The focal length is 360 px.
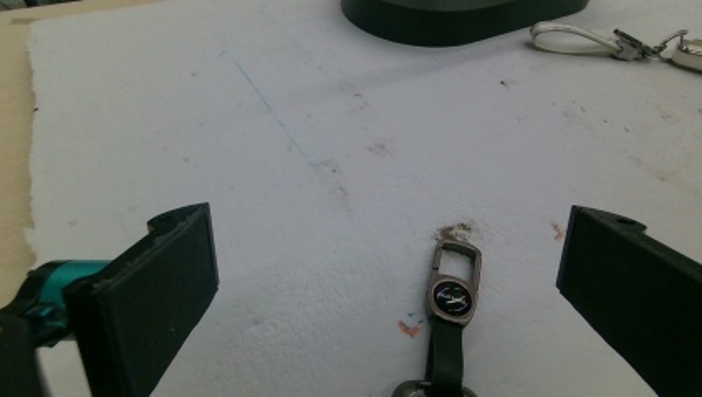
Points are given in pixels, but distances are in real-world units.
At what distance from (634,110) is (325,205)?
248 millimetres

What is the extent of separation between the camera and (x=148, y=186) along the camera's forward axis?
7.68 inches

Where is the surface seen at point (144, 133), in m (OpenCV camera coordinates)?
(-0.128, -0.041, 0.222)

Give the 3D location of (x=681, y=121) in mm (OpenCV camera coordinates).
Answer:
(240, -56, 260)

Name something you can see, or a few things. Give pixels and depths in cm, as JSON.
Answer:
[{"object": "tray", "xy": [389, 28], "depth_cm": 30.4}]

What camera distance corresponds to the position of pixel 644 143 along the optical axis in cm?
24.2

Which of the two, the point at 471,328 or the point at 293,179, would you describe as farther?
the point at 293,179

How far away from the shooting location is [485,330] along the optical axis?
155 millimetres

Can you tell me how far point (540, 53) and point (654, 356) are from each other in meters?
0.312

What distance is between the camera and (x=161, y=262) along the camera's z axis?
0.234 ft

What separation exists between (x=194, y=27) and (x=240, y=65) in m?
0.078

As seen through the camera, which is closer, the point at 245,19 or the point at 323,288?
the point at 323,288

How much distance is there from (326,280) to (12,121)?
23.0 cm

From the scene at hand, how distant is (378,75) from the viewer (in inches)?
10.91

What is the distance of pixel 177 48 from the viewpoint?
28.6 centimetres

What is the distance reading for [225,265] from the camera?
0.549 ft

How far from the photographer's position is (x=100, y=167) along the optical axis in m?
0.202

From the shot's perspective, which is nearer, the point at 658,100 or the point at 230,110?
the point at 230,110
